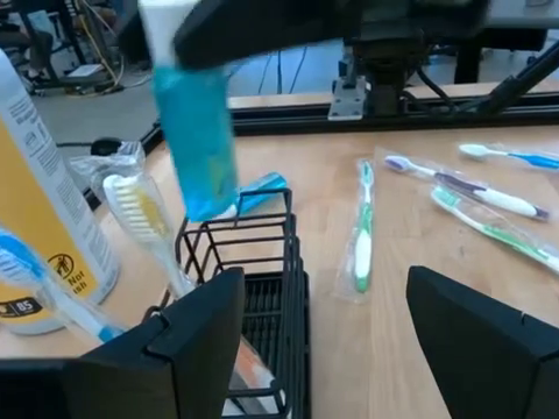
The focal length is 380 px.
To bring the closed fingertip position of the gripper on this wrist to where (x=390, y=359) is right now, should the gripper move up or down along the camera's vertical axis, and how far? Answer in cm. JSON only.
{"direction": "down", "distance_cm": 8.4}

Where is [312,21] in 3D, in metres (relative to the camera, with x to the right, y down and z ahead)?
(0.013, -0.071, 0.142)

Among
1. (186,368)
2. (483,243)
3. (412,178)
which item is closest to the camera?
(186,368)

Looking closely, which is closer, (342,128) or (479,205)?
(479,205)

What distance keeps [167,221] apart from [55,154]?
0.20 m

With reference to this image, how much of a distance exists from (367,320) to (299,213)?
0.15 m

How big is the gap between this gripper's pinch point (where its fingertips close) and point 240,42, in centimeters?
8.3

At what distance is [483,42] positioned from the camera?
74.9 cm

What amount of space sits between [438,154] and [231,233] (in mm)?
276

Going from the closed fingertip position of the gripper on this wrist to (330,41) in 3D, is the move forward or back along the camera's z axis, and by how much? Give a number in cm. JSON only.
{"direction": "forward", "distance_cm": 4.1}

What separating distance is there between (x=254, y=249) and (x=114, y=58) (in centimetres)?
432.5

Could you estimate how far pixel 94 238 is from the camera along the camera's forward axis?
33.8 centimetres

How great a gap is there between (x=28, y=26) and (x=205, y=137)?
459.0 centimetres

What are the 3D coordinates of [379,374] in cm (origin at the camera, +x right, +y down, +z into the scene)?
(6.7, 11.2, 25.1)

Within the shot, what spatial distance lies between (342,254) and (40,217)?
24.8cm

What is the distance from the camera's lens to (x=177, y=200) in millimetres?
470

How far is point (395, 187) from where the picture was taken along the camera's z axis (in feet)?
1.39

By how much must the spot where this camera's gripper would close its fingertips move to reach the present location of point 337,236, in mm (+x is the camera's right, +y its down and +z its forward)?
(44, 7, 261)

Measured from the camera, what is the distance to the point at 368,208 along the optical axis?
400mm

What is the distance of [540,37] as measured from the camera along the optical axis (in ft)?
2.29

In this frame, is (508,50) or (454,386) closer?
(454,386)

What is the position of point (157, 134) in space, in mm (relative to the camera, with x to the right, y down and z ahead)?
(-195, -120, 610)

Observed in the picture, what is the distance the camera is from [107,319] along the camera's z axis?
6.48 inches

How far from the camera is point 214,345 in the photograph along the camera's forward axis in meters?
0.08

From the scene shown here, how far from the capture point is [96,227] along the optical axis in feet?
1.14

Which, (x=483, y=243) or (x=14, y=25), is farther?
(x=14, y=25)

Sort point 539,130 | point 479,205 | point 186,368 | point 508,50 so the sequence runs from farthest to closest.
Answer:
point 508,50 > point 539,130 > point 479,205 > point 186,368
